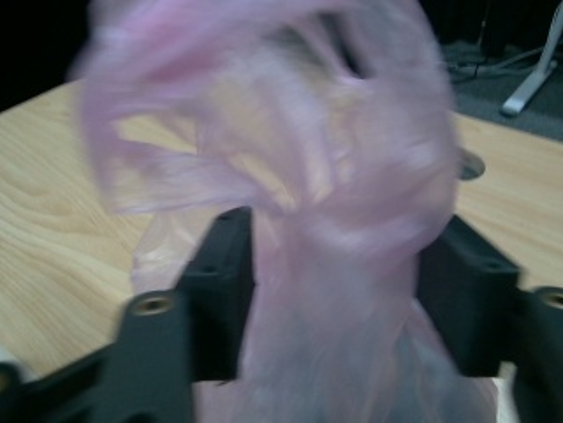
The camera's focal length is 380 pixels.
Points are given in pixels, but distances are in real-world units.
direct distance the point at (69, 356)–the point at (497, 289):
11.2 inches
range the point at (553, 55) to the point at (516, 80):
6.2 inches
lens-to-point at (69, 356) distance:
10.6 inches
distance from the point at (53, 289) to the point at (502, 302):
13.1 inches
proximity winner the point at (53, 289) vs the point at (497, 289):
the point at (497, 289)
the point at (502, 302)/the point at (497, 117) closer to camera:
the point at (502, 302)
